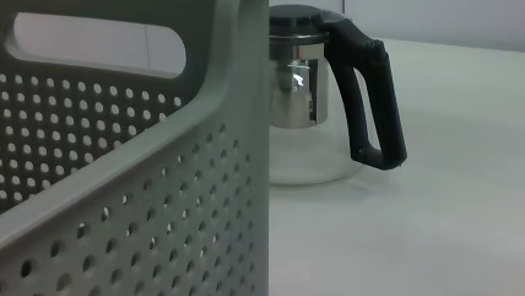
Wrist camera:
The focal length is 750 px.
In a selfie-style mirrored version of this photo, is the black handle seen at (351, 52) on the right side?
No
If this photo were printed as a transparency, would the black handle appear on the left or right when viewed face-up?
Right
